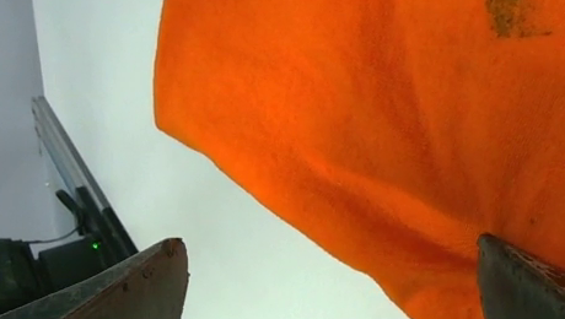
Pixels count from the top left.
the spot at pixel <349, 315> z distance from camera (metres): 0.23
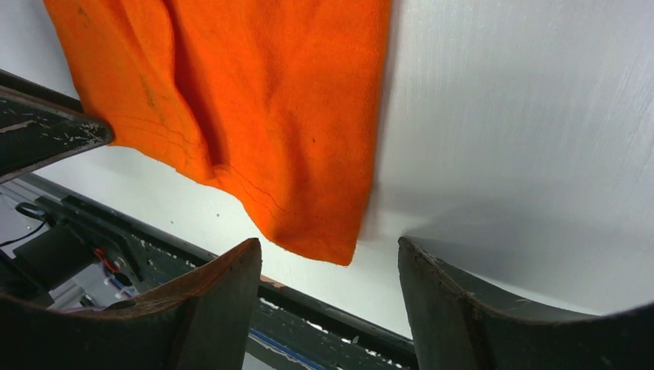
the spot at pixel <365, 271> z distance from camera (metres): 0.18
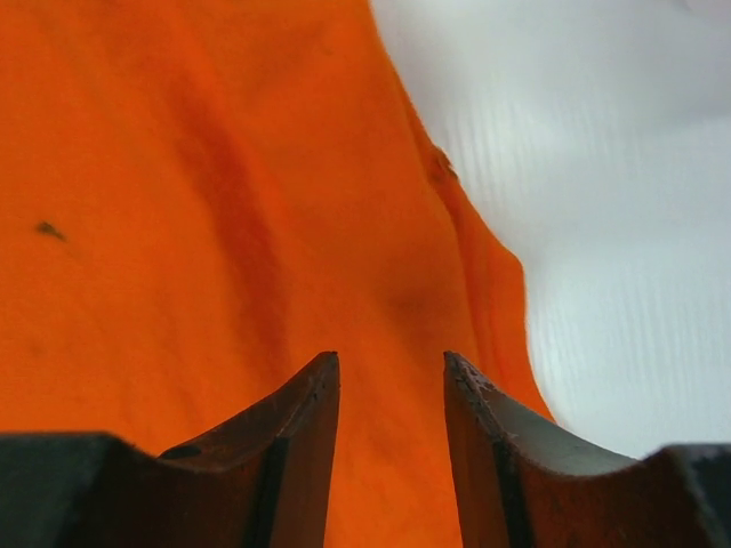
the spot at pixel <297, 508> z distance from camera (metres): 0.08
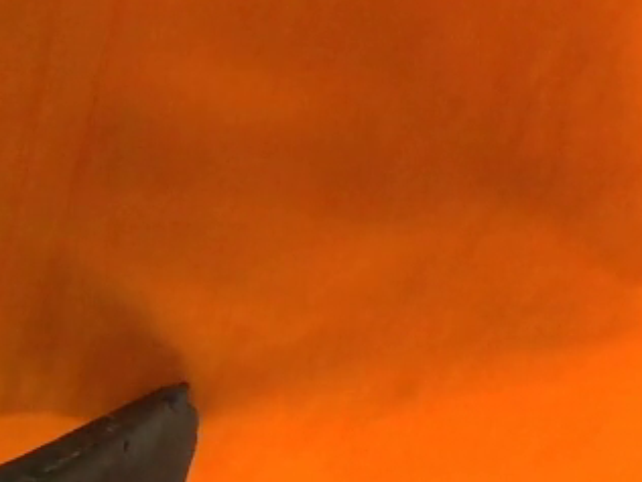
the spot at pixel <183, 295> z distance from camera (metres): 0.15
